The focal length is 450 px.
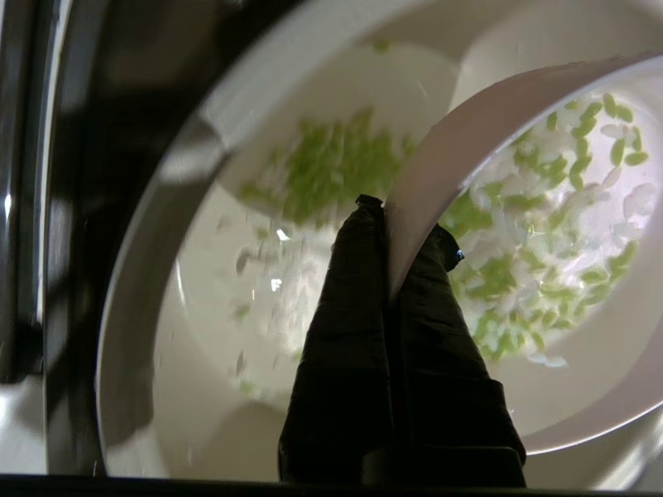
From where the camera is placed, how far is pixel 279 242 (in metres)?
0.241

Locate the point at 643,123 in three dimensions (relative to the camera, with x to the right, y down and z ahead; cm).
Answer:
(10.0, -4.0, 14.1)

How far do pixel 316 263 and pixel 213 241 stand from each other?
0.189ft

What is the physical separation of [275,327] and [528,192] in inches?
5.94

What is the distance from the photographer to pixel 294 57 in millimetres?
208

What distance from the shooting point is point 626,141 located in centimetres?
14.7

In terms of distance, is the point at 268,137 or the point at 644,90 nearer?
the point at 644,90

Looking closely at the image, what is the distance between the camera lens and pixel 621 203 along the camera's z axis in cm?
15.9

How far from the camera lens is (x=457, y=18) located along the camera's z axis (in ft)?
0.689

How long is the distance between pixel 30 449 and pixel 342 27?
311 millimetres

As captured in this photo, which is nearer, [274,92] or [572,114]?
[572,114]

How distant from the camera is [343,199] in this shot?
0.244 meters

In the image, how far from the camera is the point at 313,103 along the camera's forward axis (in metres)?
0.223

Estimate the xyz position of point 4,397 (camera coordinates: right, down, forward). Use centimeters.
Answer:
(-19.6, 8.9, 26.8)

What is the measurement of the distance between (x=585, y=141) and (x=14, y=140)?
25.7 cm

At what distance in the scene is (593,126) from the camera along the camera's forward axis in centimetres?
14.5

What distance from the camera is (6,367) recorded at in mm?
264

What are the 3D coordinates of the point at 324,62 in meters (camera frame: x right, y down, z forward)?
(-0.003, -0.089, 0.216)

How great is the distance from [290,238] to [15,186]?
14.2 cm

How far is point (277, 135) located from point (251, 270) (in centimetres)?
7.1
